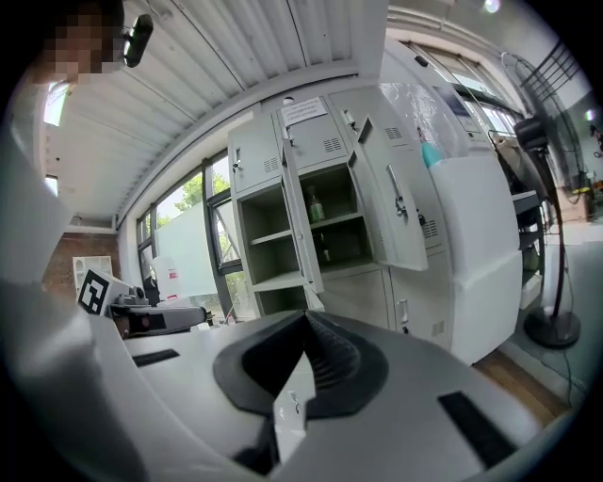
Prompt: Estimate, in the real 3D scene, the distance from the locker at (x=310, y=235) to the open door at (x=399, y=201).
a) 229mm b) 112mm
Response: a)

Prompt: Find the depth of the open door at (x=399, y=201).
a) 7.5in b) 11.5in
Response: b)

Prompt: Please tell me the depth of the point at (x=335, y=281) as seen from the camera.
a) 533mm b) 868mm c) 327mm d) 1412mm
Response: a)

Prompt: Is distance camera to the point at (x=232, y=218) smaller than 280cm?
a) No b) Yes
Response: b)

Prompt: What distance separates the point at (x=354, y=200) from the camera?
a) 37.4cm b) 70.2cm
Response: b)

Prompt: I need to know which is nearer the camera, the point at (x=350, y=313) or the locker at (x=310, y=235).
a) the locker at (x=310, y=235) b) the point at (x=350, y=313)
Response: a)

